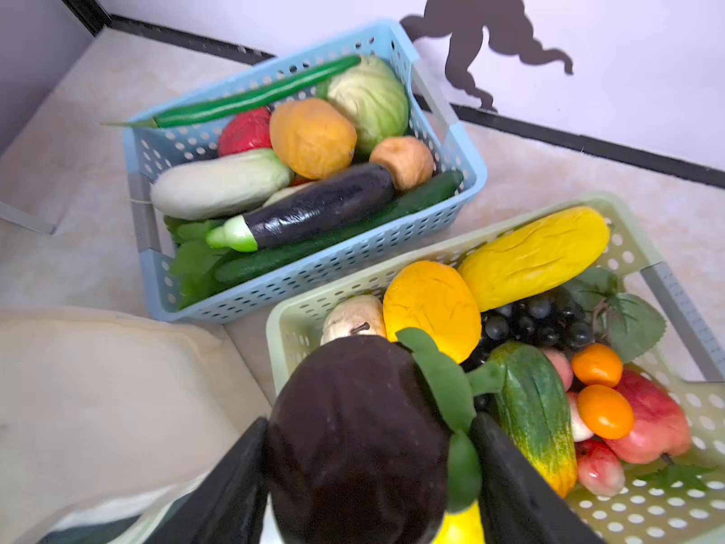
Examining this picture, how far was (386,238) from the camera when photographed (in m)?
0.26

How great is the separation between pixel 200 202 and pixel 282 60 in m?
0.16

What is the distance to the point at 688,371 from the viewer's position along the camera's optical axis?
21.7 centimetres

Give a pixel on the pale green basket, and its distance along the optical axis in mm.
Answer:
(720, 452), 209 mm

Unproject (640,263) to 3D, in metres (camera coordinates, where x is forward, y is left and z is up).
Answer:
(0.224, -0.211, 0.006)

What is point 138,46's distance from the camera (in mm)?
451

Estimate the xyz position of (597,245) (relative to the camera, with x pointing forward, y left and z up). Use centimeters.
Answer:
(21.2, -16.9, 1.8)

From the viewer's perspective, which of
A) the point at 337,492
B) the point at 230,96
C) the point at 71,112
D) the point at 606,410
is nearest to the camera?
the point at 337,492

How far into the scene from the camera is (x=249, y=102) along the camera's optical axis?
0.29 meters

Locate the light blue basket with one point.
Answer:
[325, 278]

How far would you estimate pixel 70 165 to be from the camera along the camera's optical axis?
40.1 centimetres

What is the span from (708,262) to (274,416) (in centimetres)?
42.6

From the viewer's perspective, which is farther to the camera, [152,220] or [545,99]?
[545,99]

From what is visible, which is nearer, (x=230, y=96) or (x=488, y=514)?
(x=488, y=514)

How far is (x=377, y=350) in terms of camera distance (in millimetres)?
88

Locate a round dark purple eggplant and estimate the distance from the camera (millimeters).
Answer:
(353, 438), 75 millimeters

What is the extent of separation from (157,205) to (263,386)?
0.18 meters

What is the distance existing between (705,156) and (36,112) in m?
0.90

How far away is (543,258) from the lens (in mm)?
218

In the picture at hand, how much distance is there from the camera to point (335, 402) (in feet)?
0.26
